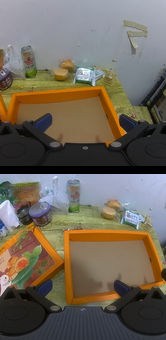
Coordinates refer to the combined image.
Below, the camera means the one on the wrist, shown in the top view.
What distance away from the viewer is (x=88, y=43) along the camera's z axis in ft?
1.707

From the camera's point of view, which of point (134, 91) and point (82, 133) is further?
point (134, 91)

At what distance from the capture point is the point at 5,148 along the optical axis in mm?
40

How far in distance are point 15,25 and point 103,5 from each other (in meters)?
0.443

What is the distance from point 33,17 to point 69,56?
293mm

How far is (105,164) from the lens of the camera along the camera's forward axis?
1.51 inches

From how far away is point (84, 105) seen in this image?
1.351 feet

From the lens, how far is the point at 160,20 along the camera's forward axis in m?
0.414

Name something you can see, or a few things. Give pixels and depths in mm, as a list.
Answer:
- empty orange box [108, 101]: 373 mm
- green beer can [29, 61]: 481 mm
- green snack packet [85, 76]: 499 mm
- toothpick holder [109, 78]: 501 mm
- purple-lidded tin [3, 79]: 415 mm

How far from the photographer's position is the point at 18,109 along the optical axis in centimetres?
36.4

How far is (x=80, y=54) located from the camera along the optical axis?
1.828ft

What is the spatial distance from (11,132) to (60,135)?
0.277 m

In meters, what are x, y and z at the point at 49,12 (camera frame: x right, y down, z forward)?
(-0.157, -0.334, 0.394)

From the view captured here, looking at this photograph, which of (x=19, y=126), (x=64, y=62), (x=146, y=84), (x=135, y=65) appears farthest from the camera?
(x=146, y=84)

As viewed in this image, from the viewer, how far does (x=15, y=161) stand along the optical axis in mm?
33

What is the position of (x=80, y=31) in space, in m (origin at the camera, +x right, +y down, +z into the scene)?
(-0.010, -0.253, 0.476)

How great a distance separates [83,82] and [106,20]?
0.337 m

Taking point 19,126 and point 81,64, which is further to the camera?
point 81,64
